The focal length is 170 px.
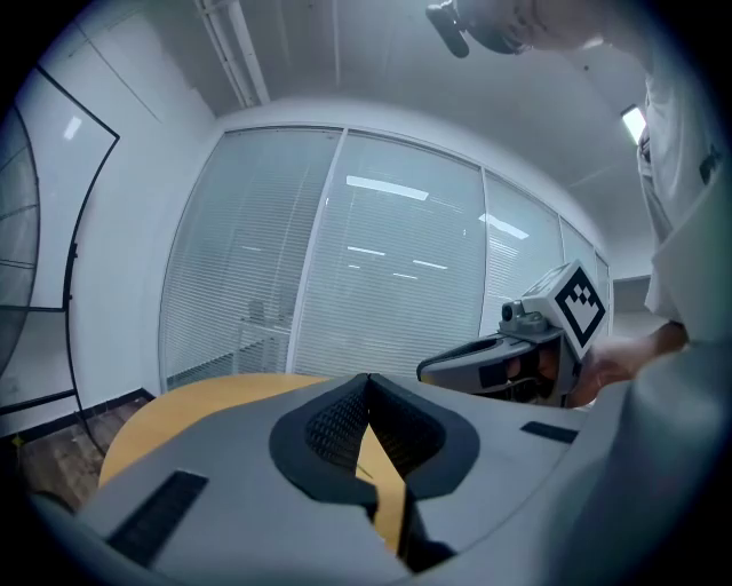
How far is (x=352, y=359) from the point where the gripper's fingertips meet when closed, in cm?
90.6

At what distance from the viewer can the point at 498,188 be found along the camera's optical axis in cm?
127.8

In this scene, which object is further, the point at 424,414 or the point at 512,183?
the point at 512,183

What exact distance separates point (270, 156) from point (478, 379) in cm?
168.6

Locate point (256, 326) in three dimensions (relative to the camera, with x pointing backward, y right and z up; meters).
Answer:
(-0.897, -0.649, -0.208)

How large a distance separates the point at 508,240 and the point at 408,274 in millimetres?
1046

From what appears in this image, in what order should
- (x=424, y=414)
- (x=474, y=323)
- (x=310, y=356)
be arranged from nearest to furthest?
(x=424, y=414)
(x=310, y=356)
(x=474, y=323)

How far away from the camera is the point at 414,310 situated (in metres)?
1.04

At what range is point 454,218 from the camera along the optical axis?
45.86 inches

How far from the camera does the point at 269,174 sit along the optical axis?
1.02m

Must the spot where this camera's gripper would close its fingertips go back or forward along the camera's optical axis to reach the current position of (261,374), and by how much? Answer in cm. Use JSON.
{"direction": "forward", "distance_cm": 64.9}

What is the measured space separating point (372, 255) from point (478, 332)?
930mm

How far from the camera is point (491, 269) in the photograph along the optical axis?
1.18m

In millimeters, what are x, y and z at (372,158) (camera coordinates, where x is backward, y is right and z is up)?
(-1132, 34, 1021)

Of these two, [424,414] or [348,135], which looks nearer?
[424,414]

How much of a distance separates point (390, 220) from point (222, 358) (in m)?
1.40

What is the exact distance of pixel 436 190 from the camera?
1.17 meters

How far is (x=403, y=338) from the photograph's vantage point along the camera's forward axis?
3.303ft

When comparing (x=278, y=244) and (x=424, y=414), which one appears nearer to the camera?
(x=424, y=414)

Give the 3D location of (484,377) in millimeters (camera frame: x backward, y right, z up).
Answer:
(-112, 91, -68)

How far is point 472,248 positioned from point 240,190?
5.813ft

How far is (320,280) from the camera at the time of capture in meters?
0.98

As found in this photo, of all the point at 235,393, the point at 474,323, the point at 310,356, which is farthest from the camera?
the point at 474,323

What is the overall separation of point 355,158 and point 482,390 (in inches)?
58.66

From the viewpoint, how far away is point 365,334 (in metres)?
0.97

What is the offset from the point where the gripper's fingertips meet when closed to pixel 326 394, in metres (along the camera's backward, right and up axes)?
(0.033, -0.028, 0.002)

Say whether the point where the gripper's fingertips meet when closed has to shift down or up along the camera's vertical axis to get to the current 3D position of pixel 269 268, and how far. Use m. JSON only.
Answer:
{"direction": "up", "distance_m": 0.191}
